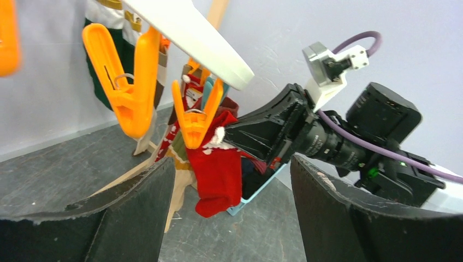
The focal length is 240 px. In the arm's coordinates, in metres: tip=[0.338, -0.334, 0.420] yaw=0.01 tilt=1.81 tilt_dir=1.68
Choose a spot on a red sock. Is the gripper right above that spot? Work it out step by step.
Red sock: pixel (216, 166)
Spot straight below the gripper: below the image
Offset right in the image ~ 0.031 m
Offset up in the image ~ 0.143 m
Image right, in the arm's axes = (cos(yaw), sin(yaw)) = (cos(0.01), sin(0.01)) = (1.000, 0.010)
Image up, in the arm's axes = (-sin(yaw), cos(yaw)) = (-0.010, 1.000)
Move = offset right * image right + offset up * image up = 0.031 * (1.000, 0.010) + 0.143 * (-0.010, 1.000) = (0.030, 0.143) m
Target = tip + move = (0.338, -0.334) + (0.030, 0.143) = (0.368, -0.191) m
Length of the move = sqrt(0.030**2 + 0.143**2) = 0.146 m
Lined up (within 0.02 m)? 0.146 >= 0.02, so no
